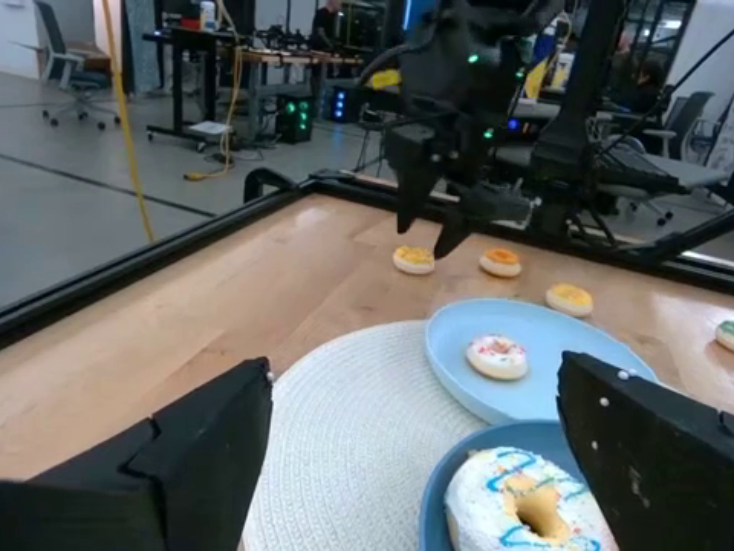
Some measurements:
the depth at the spot at pixel (40, 421), in centimetres?
=> 29.2 centimetres.
Let me check the distance from the spot at pixel (54, 71) to the spot at pixel (381, 268). Measure in centimetres.
=> ~546.9 centimetres
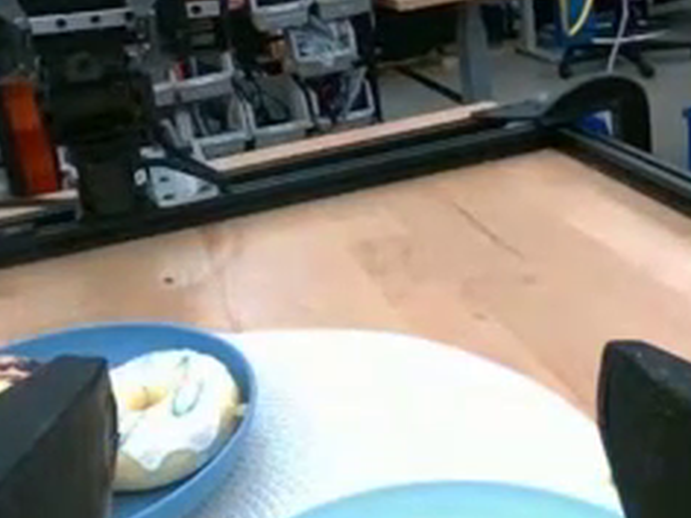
the depth at the spot at pixel (587, 349), in centimetres?
=> 48.4 centimetres.
Let me check the distance from the spot at pixel (551, 112) to the spot at pixel (346, 431). Measure in centimetres.
=> ~43.0 centimetres
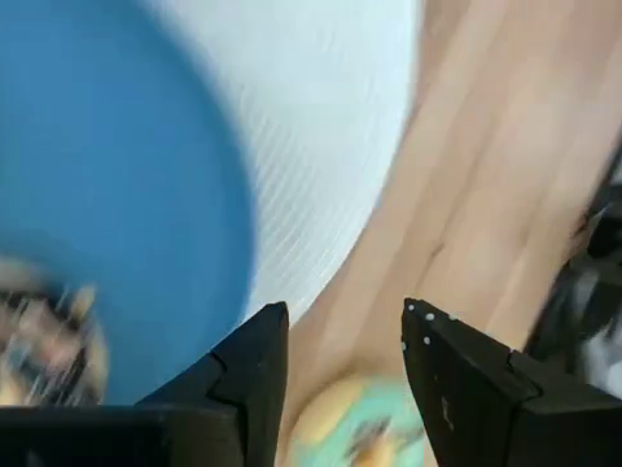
the depth at the spot at pixel (355, 265), in centimetres?
=> 22.3 centimetres.
Let me check the distance from the spot at pixel (379, 79) to the spot at pixel (436, 87). Measure in centimetres.
=> ~4.0 centimetres
